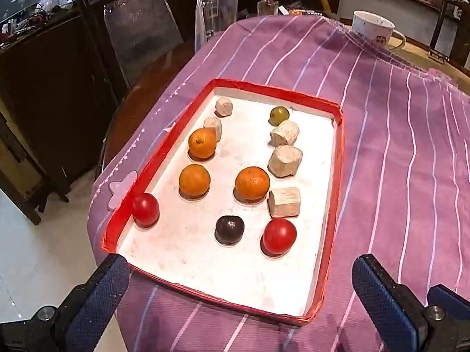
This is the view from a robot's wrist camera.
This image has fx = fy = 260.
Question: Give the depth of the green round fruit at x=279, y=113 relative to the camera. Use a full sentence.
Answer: The camera sees the green round fruit at x=279, y=113 at a depth of 0.349 m.

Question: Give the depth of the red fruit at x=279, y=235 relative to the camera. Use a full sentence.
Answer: The camera sees the red fruit at x=279, y=235 at a depth of 0.233 m.

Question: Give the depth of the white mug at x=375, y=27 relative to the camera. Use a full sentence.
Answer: The camera sees the white mug at x=375, y=27 at a depth of 0.451 m.

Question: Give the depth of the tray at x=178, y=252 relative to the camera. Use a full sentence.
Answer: The camera sees the tray at x=178, y=252 at a depth of 0.247 m.

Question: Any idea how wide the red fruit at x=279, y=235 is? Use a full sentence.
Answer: The estimated width of the red fruit at x=279, y=235 is 0.030 m.

